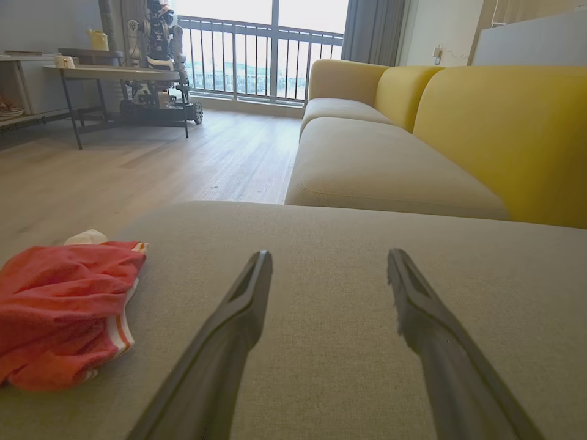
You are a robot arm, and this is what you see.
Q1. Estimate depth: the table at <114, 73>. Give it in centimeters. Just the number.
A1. 193.8

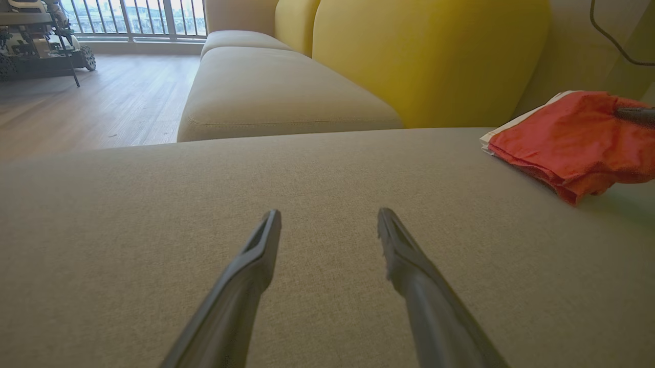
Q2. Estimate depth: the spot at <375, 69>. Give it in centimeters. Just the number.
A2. 84.6

